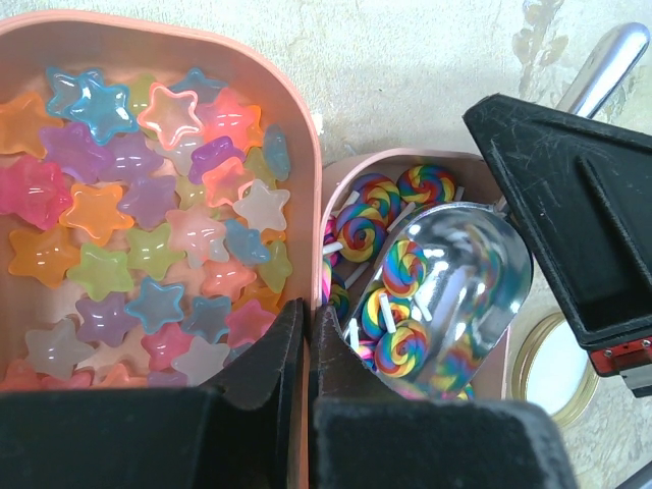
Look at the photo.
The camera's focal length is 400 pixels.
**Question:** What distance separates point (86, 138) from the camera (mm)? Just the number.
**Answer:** 126

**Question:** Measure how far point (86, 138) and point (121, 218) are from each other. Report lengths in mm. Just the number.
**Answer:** 28

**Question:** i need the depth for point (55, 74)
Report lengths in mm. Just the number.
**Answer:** 120

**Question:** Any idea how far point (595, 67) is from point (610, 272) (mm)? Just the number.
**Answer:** 62

